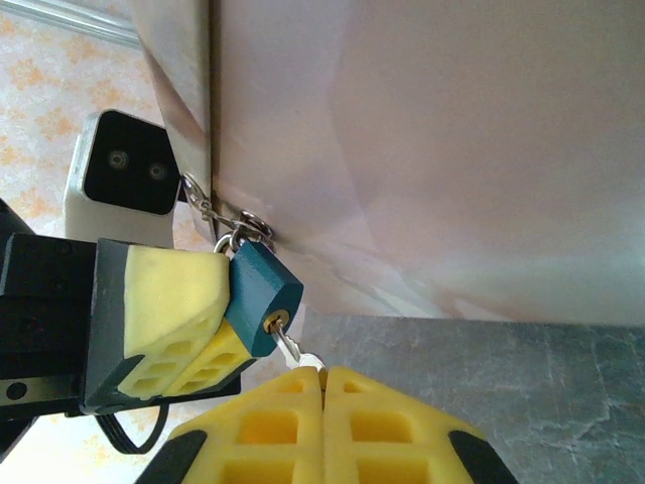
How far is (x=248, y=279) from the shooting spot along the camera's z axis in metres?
0.11

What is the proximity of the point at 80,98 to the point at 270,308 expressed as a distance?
73.5 centimetres

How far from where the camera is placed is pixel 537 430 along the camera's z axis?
6.17 inches

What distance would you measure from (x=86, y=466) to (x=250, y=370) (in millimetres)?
273

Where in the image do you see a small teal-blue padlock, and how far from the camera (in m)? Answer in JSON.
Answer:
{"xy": [263, 292], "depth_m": 0.106}

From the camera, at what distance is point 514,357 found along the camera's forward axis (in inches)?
6.99

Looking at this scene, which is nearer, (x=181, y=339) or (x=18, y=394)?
(x=181, y=339)

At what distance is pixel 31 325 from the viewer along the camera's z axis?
14.3cm

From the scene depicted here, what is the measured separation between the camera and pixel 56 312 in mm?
149

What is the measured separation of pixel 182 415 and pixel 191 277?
607mm

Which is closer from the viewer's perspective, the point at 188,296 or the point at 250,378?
the point at 188,296

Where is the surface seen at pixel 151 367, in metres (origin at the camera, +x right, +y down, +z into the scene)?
(-0.057, 0.042, 0.127)

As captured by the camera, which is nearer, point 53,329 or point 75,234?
point 53,329

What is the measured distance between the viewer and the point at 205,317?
0.374ft

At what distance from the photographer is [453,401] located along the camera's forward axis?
21.4cm

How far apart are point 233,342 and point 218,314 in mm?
17

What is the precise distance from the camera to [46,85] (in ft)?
2.14

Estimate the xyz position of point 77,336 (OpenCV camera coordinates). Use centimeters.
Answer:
(-9.7, 3.8, 15.1)

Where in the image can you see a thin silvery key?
(292,353)
